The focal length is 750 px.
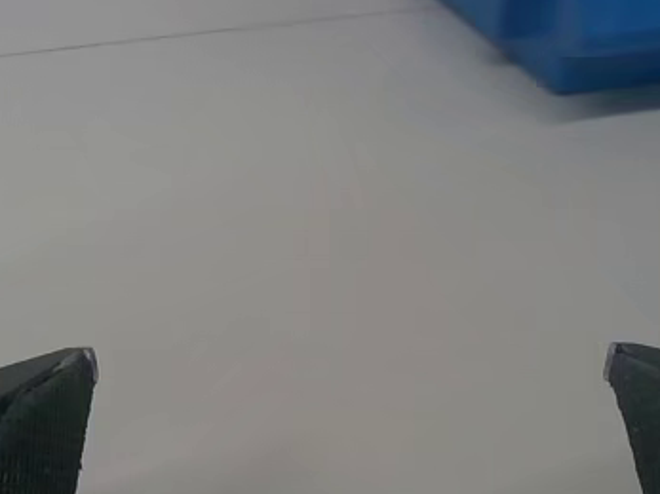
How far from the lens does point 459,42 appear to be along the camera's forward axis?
0.31m

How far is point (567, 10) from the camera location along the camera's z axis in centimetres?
24.3

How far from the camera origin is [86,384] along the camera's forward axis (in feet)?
0.32

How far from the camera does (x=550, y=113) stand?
0.856ft

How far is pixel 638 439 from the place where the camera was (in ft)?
0.31

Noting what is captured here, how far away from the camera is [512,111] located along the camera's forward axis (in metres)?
0.26
